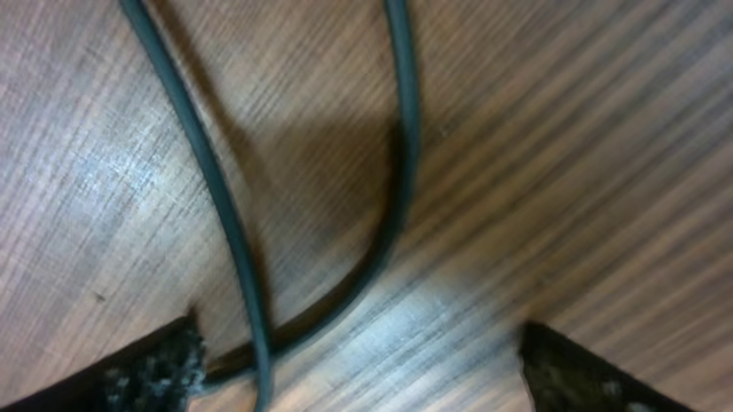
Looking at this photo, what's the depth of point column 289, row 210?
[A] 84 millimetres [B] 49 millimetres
[A]
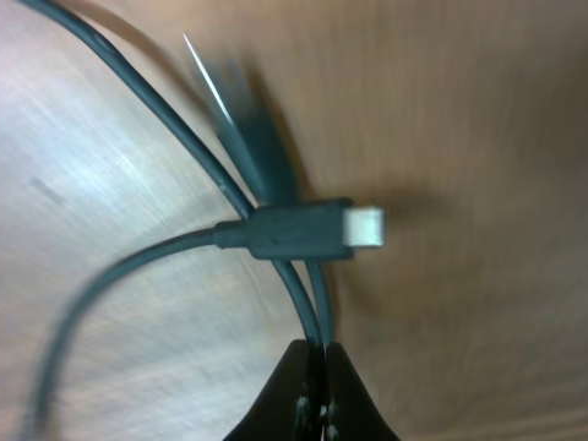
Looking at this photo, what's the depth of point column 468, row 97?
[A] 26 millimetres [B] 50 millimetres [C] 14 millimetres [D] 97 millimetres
[D]
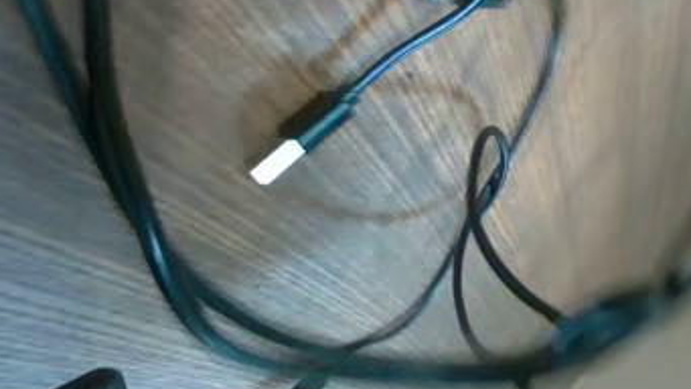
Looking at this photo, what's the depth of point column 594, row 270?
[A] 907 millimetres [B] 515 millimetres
[B]
